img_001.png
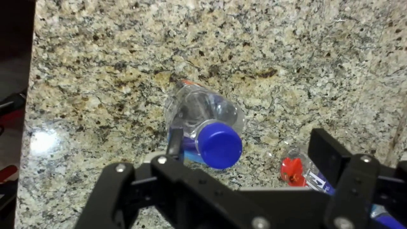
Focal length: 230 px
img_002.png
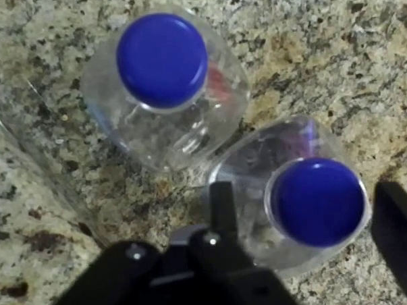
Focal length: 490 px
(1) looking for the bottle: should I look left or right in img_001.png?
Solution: Right
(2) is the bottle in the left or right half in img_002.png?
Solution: Right
